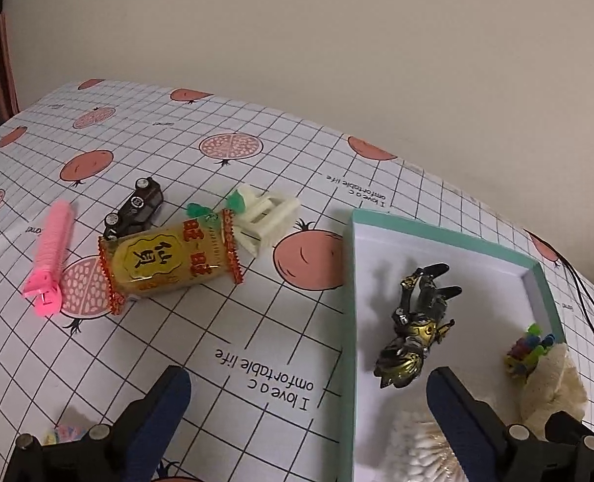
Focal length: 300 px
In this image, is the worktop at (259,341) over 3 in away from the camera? Yes.
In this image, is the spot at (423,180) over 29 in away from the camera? No.
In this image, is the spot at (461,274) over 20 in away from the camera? No.
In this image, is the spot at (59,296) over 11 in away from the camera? No.
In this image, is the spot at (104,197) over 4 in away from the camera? Yes.
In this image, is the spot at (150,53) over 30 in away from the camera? No.
